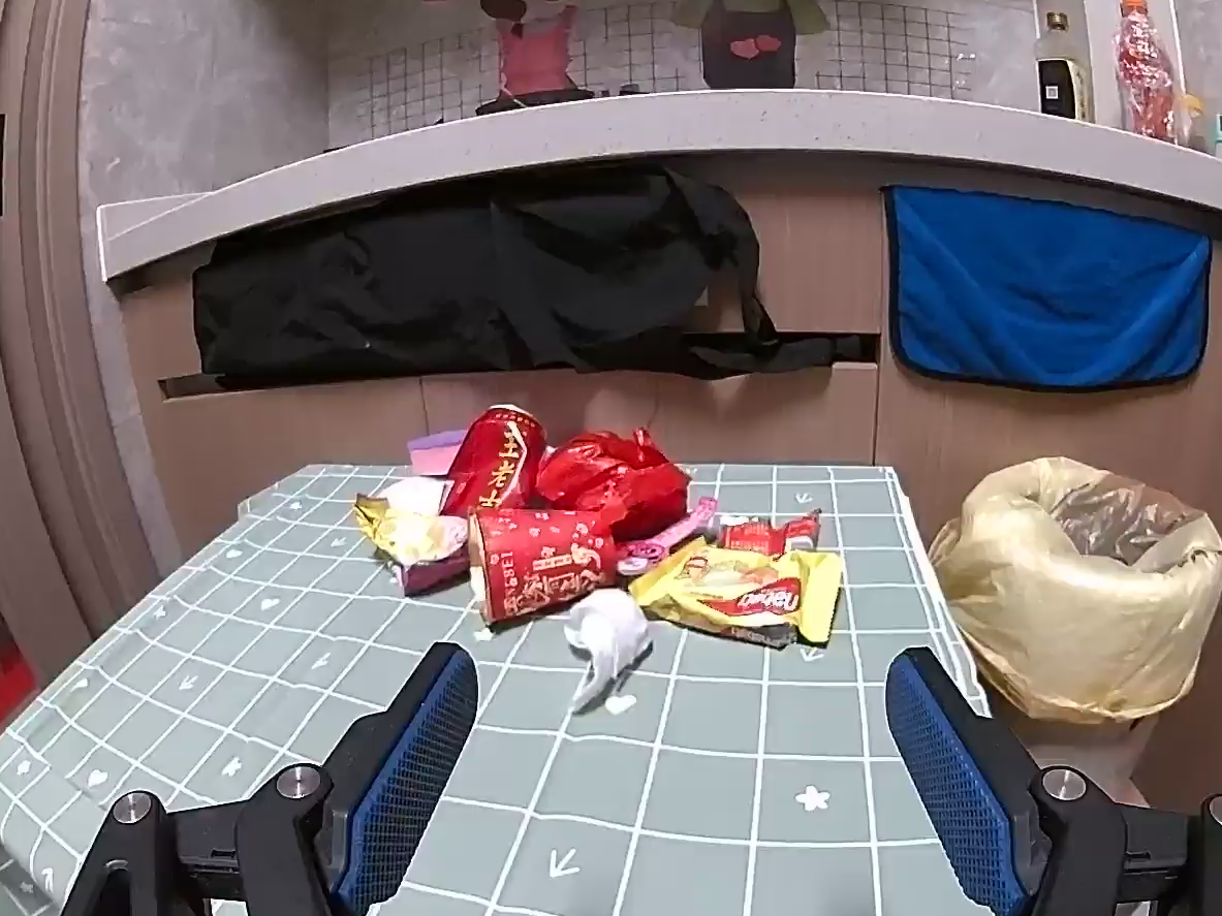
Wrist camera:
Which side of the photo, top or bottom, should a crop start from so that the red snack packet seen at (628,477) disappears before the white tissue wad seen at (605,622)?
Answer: top
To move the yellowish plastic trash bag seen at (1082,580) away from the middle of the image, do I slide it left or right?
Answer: right
